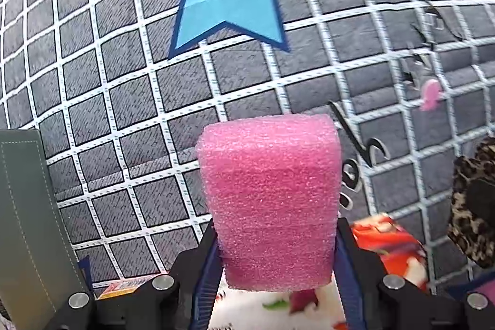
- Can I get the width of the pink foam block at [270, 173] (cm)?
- About 4.1 cm across.
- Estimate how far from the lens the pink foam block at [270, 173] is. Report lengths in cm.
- 8.4 cm.
